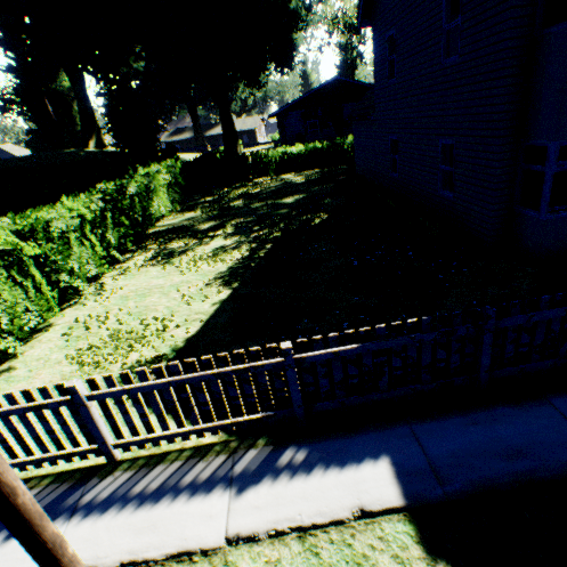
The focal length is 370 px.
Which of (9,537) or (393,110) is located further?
(393,110)

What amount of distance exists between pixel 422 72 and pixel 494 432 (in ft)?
37.9

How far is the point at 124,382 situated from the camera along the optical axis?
4.44 metres

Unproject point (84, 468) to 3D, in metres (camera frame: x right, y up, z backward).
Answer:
(-2.50, -2.37, -4.69)

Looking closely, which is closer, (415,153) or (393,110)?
(415,153)

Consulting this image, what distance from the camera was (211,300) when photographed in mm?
9216

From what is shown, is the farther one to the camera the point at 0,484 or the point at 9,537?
the point at 9,537

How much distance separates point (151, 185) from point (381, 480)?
1796 cm

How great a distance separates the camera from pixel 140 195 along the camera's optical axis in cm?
1765

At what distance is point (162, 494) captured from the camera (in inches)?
161

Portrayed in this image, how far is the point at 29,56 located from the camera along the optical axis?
48268mm

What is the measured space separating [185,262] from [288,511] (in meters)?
9.82

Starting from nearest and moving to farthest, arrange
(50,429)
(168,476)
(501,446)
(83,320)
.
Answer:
(501,446) < (168,476) < (50,429) < (83,320)

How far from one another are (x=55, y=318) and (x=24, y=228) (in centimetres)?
229

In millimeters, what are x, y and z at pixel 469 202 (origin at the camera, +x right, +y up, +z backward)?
(5150, 2202, -9869)

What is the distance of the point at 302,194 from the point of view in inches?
821

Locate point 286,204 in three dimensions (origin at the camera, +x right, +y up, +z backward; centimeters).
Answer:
(26, 389, -1885)

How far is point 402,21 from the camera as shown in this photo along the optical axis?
1278 cm

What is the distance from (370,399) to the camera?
4.68 m

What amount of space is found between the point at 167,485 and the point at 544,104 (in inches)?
377

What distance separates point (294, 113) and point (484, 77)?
28.3m

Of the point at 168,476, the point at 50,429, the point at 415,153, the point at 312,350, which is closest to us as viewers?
the point at 168,476

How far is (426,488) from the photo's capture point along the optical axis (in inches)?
138
